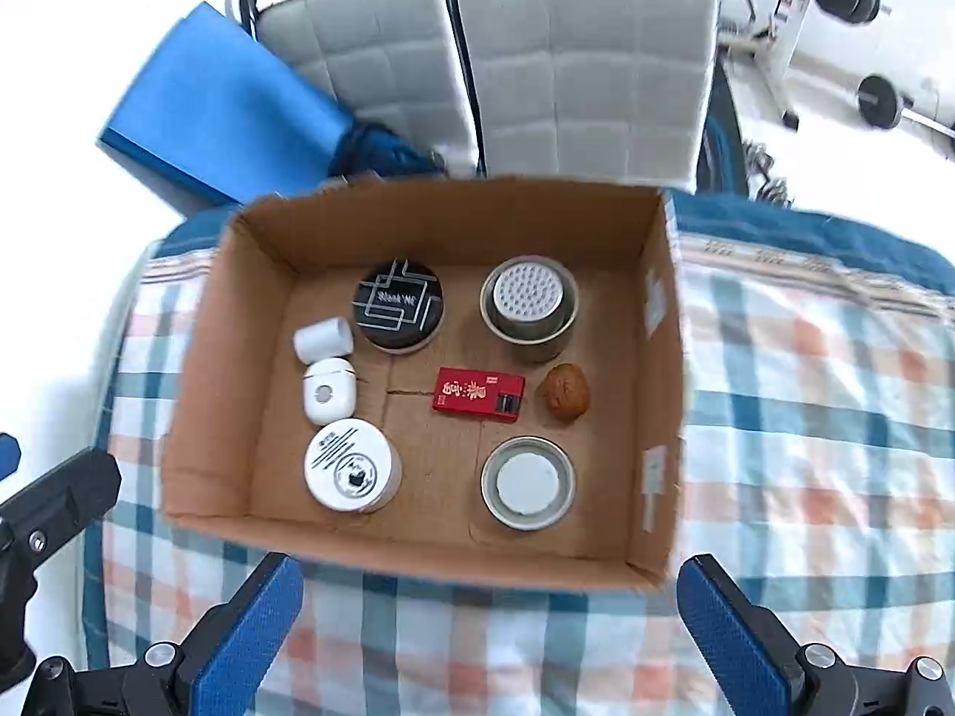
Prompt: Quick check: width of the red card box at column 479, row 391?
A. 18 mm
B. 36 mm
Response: B

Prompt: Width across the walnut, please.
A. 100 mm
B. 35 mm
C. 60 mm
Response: B

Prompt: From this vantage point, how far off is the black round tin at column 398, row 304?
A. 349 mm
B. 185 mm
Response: A

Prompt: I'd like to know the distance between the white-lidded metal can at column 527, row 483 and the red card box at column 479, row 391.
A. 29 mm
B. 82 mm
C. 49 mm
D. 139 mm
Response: B

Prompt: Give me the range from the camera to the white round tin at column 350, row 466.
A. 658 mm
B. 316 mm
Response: B

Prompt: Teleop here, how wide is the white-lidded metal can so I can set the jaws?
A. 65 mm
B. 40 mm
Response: A

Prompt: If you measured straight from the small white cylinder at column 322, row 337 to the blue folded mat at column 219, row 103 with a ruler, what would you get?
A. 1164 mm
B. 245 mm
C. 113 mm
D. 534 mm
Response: D

